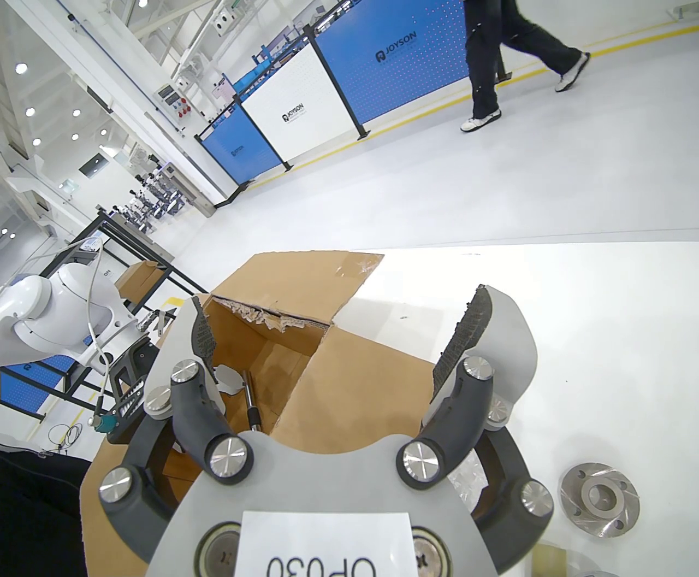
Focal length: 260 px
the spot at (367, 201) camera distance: 198.5 centimeters.
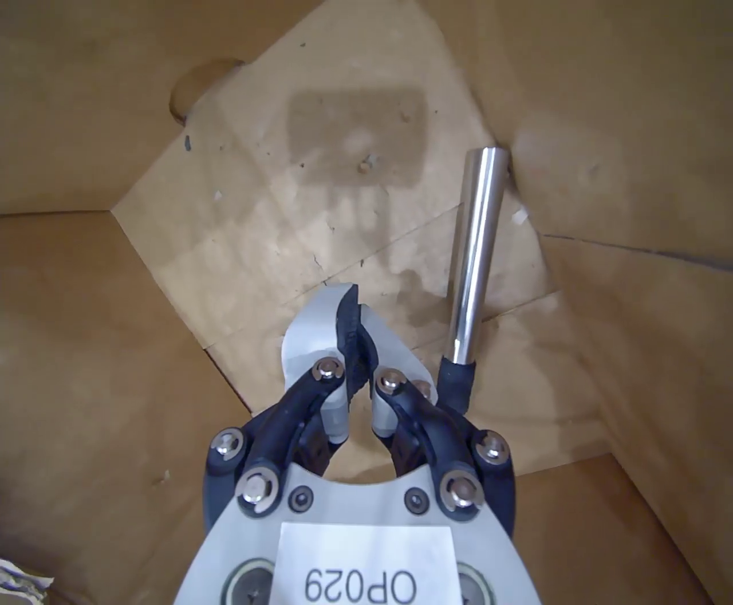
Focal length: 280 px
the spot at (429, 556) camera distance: 7.4 centimeters.
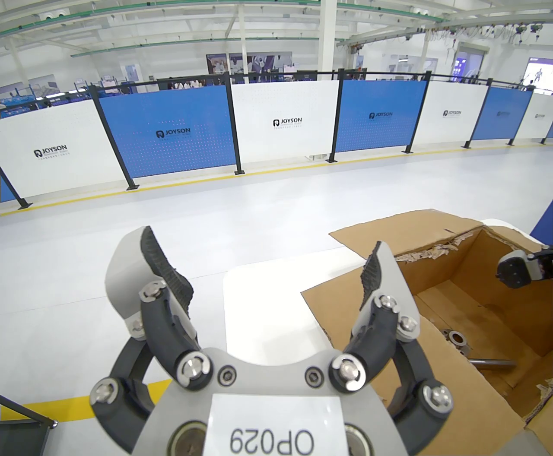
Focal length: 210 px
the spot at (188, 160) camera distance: 263.2 centimeters.
